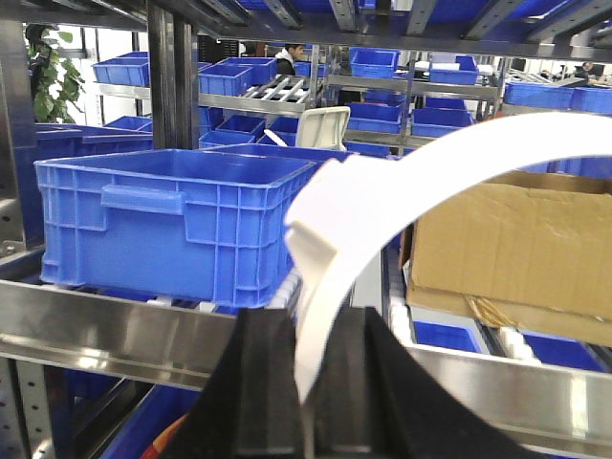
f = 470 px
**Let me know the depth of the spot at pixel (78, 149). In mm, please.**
1003 mm, roughly.

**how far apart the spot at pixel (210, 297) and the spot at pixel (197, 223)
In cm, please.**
Close to 9.8 cm.

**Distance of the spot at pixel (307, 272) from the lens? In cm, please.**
11.1 cm from the camera.

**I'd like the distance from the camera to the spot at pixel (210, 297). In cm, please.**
About 59.3 cm from the camera.

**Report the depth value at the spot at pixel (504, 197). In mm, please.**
It's about 610 mm away.

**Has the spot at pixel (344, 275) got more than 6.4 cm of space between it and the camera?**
yes

